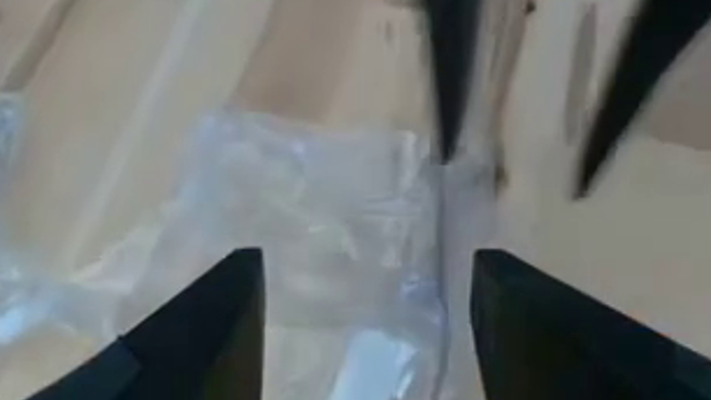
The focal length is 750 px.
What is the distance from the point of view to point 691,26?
18.6 cm

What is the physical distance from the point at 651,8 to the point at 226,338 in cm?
15.1

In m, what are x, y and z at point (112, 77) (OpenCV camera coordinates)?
(-0.128, -0.064, 0.384)

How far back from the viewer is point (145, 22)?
0.40 meters

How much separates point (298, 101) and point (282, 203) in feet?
0.19

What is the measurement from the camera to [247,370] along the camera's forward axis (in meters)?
0.09

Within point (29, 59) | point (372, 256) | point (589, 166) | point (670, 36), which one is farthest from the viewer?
point (29, 59)

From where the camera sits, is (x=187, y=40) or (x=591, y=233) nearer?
(x=591, y=233)

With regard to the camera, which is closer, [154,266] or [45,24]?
[154,266]

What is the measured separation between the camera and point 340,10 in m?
0.40

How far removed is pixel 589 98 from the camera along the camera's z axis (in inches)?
14.31

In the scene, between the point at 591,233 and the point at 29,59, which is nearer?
the point at 591,233

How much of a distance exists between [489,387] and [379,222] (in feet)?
0.79

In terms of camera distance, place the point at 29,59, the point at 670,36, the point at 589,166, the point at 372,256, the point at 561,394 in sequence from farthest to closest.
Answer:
the point at 29,59, the point at 372,256, the point at 589,166, the point at 670,36, the point at 561,394

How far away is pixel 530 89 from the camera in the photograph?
0.37 m

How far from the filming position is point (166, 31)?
399mm

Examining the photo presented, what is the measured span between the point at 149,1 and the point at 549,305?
1.222ft

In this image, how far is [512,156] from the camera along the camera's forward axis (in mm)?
349

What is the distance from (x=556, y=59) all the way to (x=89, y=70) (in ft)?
0.79

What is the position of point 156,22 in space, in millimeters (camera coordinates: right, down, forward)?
(-110, -98, 403)

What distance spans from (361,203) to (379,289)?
0.139ft

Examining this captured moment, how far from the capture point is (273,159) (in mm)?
354

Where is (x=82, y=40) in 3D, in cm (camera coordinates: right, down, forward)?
(-15.1, -8.8, 39.8)
